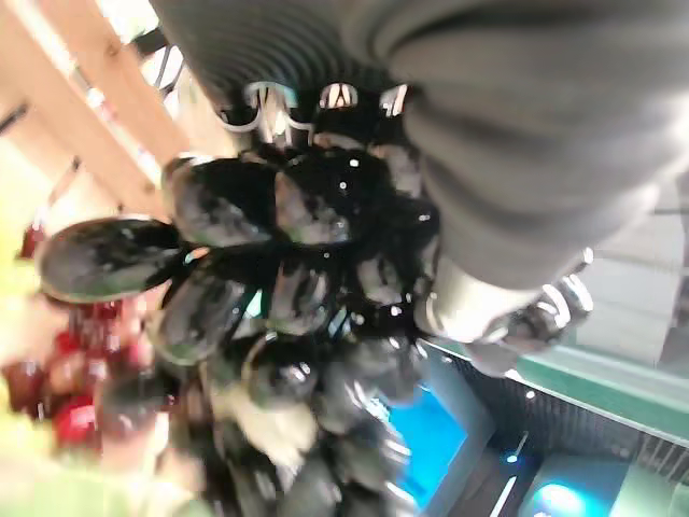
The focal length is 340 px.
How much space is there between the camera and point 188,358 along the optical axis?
87 millimetres

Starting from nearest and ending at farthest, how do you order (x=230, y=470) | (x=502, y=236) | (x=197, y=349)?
(x=502, y=236) < (x=197, y=349) < (x=230, y=470)

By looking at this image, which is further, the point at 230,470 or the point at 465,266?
the point at 230,470

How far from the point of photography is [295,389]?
104 millimetres

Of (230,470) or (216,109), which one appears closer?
(216,109)

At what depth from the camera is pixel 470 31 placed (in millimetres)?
44

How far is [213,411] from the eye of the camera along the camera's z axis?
0.441ft

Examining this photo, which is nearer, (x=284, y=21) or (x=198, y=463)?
(x=284, y=21)

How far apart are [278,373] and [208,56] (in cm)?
8.4

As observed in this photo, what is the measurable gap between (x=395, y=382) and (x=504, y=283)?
68 millimetres

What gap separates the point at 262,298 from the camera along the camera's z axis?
0.09 meters

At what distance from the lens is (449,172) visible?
2.39 inches

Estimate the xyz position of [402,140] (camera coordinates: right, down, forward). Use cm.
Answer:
(1.4, -3.7, 9.1)

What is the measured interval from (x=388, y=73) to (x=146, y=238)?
7.2 cm

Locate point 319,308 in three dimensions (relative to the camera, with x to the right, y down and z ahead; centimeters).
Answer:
(-0.9, 0.8, 8.7)

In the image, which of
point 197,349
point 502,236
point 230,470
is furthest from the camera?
point 230,470

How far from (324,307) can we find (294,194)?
0.097 feet

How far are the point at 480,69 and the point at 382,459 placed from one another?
11.6cm

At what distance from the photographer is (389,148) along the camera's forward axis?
0.09m

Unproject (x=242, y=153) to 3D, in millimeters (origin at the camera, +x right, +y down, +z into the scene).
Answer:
(-35, -40, 108)

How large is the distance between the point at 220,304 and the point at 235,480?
9.1 centimetres

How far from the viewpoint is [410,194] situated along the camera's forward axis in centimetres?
9.0

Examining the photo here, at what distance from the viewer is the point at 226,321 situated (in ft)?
0.28
